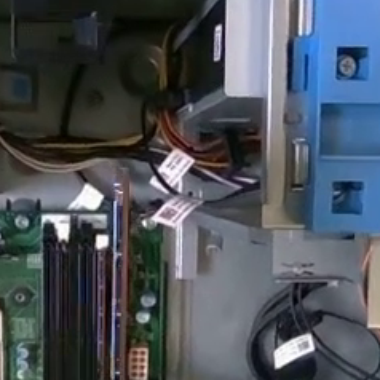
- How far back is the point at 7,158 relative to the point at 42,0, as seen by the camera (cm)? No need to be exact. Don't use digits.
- fourteen centimetres
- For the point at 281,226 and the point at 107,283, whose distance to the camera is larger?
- the point at 107,283
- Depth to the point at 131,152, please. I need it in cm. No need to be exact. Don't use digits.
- thirty-six centimetres
